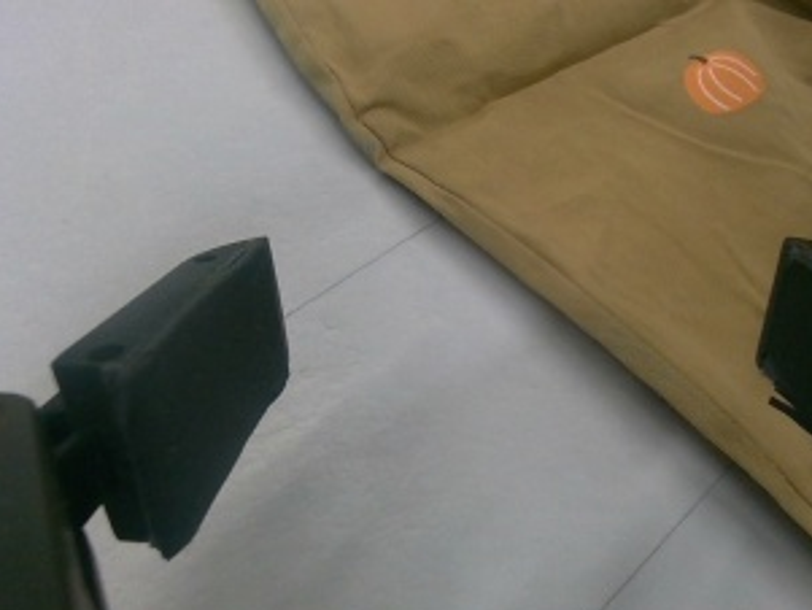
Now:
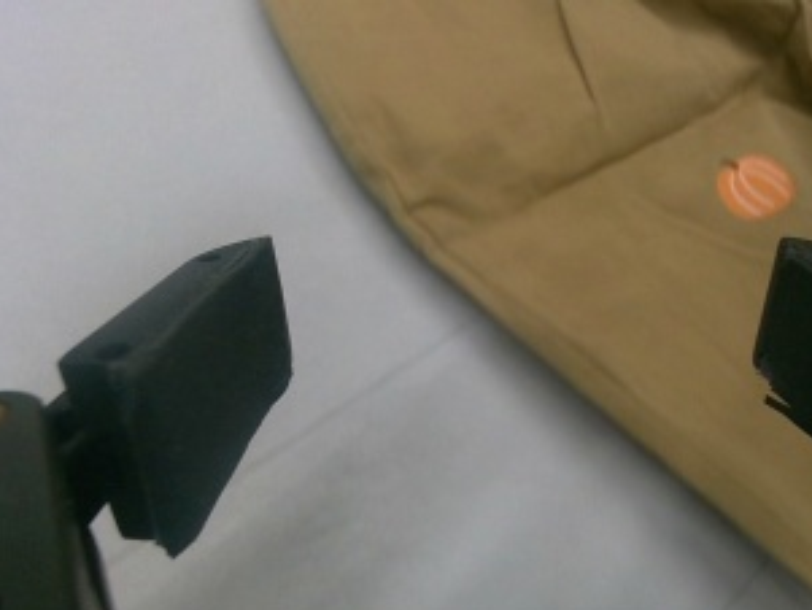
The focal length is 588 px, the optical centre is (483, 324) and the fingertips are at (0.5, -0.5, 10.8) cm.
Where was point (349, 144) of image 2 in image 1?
[296, 45]
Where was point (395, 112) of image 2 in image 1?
[343, 10]
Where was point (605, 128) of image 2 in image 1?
[566, 24]
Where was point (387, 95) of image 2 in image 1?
out of view
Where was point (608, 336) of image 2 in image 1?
[566, 233]
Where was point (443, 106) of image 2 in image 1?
[393, 6]
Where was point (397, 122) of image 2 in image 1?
[345, 21]
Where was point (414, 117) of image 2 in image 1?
[361, 17]
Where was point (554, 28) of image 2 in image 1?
out of view
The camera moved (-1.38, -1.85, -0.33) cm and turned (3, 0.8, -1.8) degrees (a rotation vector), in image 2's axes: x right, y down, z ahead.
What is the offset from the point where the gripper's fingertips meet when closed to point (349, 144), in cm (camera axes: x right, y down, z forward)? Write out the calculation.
Same point in image 1: (296, 45)
Lens distortion: small
Without the rotation = (296, 45) rotated by (-3, -0.8, 1.8) degrees = (300, 75)
Parallax in y = 75 - 144 = -69 px
Pixels from centre = 75 - 324 = -249 px
Depth = (focal length * move down - pixels from centre * move ahead) / parallax = (588 * (-1.85) - (-249) * (-0.33)) / (-69) = (-1087.8 - 82.17) / (-69) = -1169.97 / (-69) = 17.0 cm
Right of the camera = (x - centre x) * depth / focal length = (349 - 483) * 17.0 / 588 = -3.9 cm
Down from the camera = (y - centre y) * depth / focal length = (144 - 324) * 17.0 / 588 = -5.2 cm
Offset = (right, down, depth) - fingertips = (-3.9, -5.2, 17.0) - (0.5, -0.5, 10.8) = (-4.4, -4.7, 6.2) cm
Between the fingers? no
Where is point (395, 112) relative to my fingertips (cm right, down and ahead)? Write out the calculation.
Same point in image 1: (343, 10)
Lens distortion: small
Without the rotation = (343, 10) rotated by (-3, -0.8, 1.8) degrees = (347, 43)
Parallax in y = 43 - 112 = -69 px
Pixels from centre = 43 - 324 = -281 px
Depth = (focal length * move down - pixels from centre * move ahead) / parallax = (588 * (-1.85) - (-281) * (-0.33)) / (-69) = (-1087.8 - 92.73) / (-69) = -1180.53 / (-69) = 17.1 cm
Right of the camera = (x - centre x) * depth / focal length = (395 - 483) * 17.1 / 588 = -2.6 cm
Down from the camera = (y - centre y) * depth / focal length = (112 - 324) * 17.1 / 588 = -6.2 cm
Offset = (right, down, depth) - fingertips = (-2.6, -6.2, 17.1) - (0.5, -0.5, 10.8) = (-3.1, -5.7, 6.3) cm
Between the fingers? no
